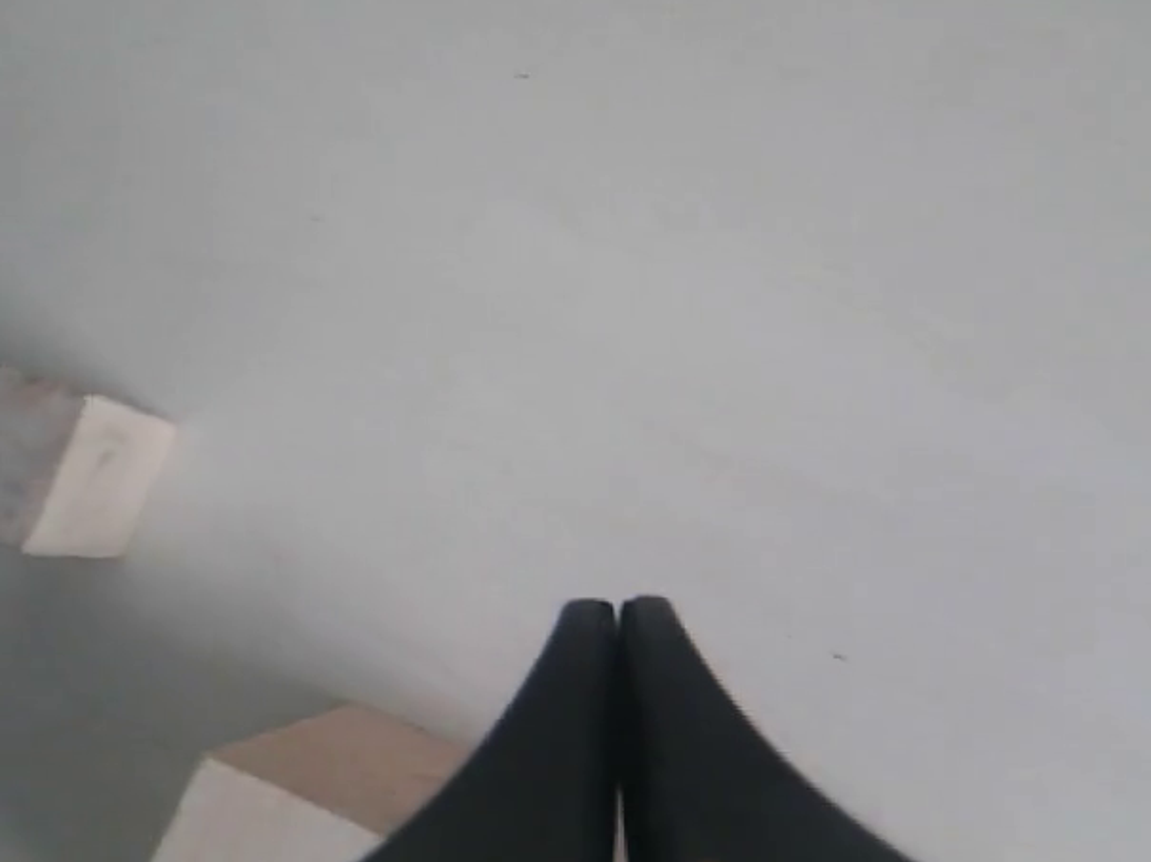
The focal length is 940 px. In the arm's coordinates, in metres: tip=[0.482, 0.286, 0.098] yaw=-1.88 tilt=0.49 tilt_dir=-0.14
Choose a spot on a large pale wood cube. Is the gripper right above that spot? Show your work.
Large pale wood cube: at (82, 455)
Spot straight below the gripper: (644, 599)
Gap right in the picture ≈ -0.136 m
Gap up in the picture ≈ 0.034 m
Picture right, in the arm's axes = (cos(yaw), sin(yaw)) = (cos(-1.88), sin(-1.88)) = (-0.304, -0.953)
Picture up, in the arm's axes = (-sin(yaw), cos(yaw)) = (0.953, -0.304)
Move = gap right * picture right + gap up * picture up = -0.136 * (-0.304, -0.953) + 0.034 * (0.953, -0.304) = (0.074, 0.119) m
Target = tip + move = (0.482, 0.286) + (0.074, 0.119) = (0.556, 0.405) m
Length of the move = sqrt(0.074^2 + 0.119^2) = 0.140 m
Lined up (within 0.02 m)? 0.140 >= 0.02, so no
